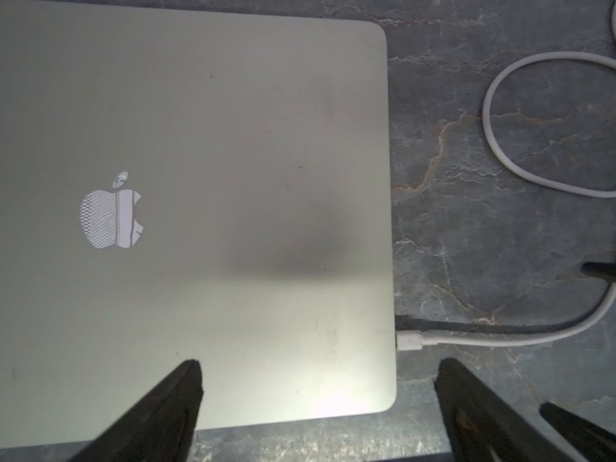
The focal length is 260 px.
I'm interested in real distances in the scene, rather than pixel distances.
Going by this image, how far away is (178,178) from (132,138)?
3.0 cm

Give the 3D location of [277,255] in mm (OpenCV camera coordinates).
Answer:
(-17, 13, 147)

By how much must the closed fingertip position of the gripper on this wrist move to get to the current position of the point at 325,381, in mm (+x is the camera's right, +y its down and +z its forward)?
(8, 31, 53)

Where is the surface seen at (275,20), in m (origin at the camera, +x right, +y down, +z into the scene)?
(-0.018, -0.115, 0.150)

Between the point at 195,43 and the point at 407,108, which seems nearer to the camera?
the point at 195,43

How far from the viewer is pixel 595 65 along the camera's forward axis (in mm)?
182

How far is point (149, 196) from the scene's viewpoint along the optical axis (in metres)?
0.14

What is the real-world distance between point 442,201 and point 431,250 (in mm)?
31

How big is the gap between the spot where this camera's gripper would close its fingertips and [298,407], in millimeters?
67

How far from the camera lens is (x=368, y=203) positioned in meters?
0.15

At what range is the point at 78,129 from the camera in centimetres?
13.7

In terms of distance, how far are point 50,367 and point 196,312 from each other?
7.4cm

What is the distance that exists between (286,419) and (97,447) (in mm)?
106

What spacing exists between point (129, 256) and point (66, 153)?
0.194ft

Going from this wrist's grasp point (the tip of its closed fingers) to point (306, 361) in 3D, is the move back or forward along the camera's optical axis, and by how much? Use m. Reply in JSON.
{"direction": "forward", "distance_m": 0.052}

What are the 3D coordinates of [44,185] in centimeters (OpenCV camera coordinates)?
(-13.4, -2.2, 13.5)

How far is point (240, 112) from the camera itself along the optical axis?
0.15 meters

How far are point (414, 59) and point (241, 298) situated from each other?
18.0 cm

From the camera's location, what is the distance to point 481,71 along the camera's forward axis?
0.17 meters

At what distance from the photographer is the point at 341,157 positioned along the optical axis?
15.4cm

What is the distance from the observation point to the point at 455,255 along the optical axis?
0.17 metres

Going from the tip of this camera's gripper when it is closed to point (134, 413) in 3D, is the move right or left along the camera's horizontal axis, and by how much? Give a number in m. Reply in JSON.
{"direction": "left", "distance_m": 0.047}

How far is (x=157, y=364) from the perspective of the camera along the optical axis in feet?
0.46

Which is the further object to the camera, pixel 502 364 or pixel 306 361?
pixel 502 364
